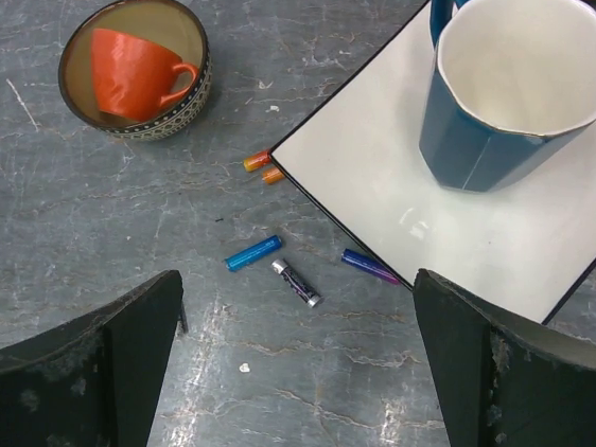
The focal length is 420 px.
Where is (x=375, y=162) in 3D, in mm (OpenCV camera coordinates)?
(58, -45, 308)

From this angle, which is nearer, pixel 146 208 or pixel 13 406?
pixel 13 406

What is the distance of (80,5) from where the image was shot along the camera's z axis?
398 millimetres

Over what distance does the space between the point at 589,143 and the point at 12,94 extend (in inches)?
18.85

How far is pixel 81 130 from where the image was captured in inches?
14.09

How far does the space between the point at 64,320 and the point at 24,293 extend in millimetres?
42

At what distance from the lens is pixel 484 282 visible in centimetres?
27.1

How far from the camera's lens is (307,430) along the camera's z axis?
0.891ft

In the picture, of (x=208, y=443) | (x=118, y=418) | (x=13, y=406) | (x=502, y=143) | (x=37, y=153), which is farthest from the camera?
(x=37, y=153)

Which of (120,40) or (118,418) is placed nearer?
(118,418)

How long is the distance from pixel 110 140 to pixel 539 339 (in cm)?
35.2

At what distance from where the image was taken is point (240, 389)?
284 mm

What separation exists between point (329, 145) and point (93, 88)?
7.17 inches

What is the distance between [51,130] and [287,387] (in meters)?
0.295

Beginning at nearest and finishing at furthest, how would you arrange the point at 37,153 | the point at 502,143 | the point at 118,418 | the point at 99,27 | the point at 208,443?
1. the point at 118,418
2. the point at 502,143
3. the point at 208,443
4. the point at 99,27
5. the point at 37,153

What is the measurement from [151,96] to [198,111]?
0.035 m

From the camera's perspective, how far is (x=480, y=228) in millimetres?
285

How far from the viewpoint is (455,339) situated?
4.36 inches

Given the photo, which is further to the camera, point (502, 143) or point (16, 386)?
point (502, 143)

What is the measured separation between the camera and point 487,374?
0.092 m

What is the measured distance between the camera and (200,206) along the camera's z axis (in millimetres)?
325

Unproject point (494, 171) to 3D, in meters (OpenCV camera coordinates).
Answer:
(0.109, -0.029, 0.227)

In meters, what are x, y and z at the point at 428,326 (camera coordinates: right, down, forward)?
(0.043, 0.034, 0.134)
